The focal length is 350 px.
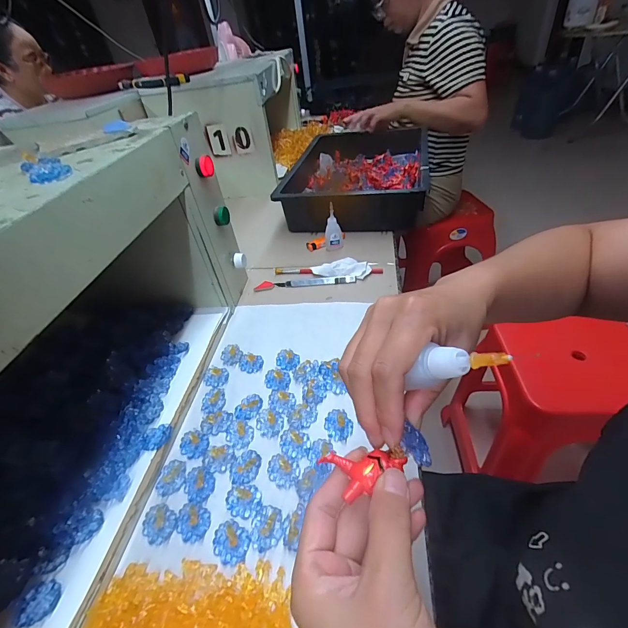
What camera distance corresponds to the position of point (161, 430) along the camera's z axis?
397mm

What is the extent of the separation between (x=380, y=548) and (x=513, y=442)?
0.695m

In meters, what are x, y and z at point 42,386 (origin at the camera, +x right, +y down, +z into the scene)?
(-0.309, 0.083, 0.395)

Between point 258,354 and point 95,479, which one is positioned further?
point 258,354

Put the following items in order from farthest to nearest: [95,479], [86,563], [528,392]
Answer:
[528,392] → [95,479] → [86,563]

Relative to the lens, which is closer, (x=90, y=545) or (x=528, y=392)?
(x=90, y=545)

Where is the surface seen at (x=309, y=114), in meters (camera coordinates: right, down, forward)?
(-0.020, -0.882, 1.543)

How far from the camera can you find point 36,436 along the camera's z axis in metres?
0.360

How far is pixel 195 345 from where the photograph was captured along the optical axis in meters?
0.510

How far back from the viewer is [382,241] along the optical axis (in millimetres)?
704

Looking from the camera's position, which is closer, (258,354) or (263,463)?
(263,463)

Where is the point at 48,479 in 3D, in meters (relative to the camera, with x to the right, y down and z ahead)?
(-0.251, 0.157, 0.329)

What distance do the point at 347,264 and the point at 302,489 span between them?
0.396 meters

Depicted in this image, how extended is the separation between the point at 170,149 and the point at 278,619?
47.9 cm

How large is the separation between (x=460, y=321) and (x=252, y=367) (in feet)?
1.107

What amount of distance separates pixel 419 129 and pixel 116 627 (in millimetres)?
1101

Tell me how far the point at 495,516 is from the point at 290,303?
0.392 metres

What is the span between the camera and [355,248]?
26.94 inches

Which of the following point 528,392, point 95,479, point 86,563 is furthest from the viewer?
point 528,392

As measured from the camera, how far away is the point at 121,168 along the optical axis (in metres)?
0.326

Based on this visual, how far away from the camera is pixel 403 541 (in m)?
0.148

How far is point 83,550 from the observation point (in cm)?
31.7

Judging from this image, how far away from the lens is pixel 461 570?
36.9 centimetres
